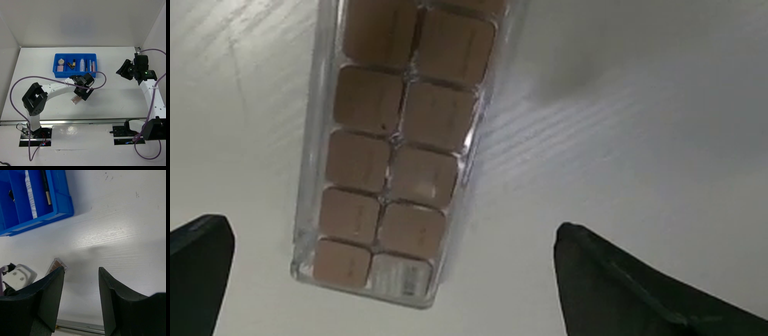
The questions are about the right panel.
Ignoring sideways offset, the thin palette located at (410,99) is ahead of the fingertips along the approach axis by four centimetres.
